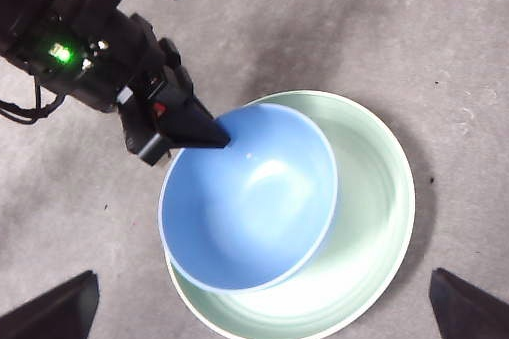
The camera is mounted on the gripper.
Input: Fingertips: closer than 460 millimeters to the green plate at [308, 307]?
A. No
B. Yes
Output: B
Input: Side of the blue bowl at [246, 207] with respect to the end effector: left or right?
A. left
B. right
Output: A
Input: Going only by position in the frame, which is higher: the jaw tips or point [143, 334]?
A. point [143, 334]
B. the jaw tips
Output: B
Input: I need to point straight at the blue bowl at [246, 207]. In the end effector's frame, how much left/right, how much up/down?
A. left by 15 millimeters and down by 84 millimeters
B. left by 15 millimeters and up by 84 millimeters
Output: A
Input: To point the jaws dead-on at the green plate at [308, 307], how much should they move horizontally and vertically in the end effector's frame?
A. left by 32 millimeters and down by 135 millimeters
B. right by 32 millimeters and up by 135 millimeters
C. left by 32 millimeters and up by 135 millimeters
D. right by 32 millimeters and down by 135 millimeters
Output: D
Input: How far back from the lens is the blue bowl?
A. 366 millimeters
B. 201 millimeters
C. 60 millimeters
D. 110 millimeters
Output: A
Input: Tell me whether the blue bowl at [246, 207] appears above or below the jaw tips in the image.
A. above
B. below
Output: A
